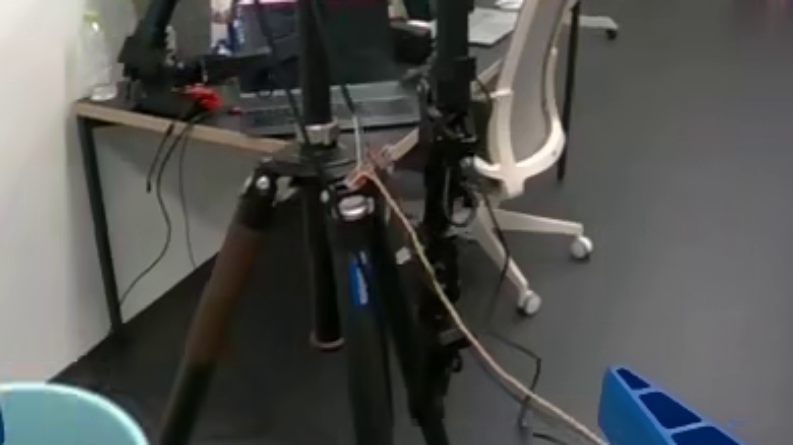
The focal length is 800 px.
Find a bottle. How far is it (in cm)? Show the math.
Pixel: (96, 74)
Edge pixels: (97, 15), (97, 100)
Apparent span = 100 - 15 = 85 px
Physical span ≈ 20.0 cm
Distance from the camera = focal length * physical span / apparent span = 800 * 20.0 / 85 = 188.2 cm
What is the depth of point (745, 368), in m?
1.95
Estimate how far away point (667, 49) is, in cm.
434.0
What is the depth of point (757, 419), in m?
1.78
